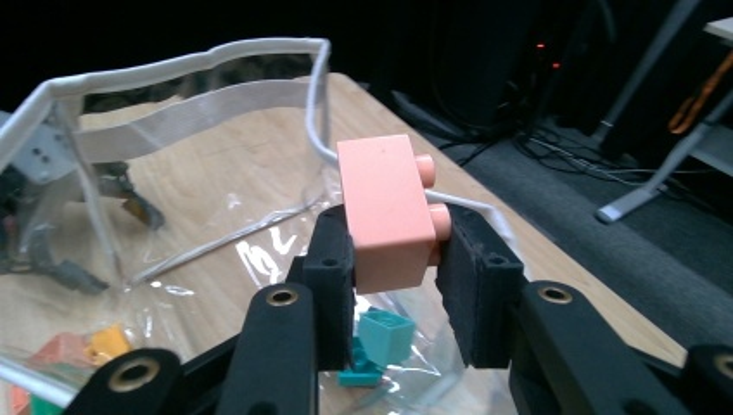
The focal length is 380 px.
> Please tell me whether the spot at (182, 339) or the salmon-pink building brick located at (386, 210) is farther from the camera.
The spot at (182, 339), it's more distant.
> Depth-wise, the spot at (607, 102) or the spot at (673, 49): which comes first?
The spot at (673, 49) is closer to the camera.
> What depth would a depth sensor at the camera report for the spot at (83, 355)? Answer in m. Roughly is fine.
Somewhere near 0.27 m.
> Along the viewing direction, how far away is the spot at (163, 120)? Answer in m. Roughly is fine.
0.24 m or so.
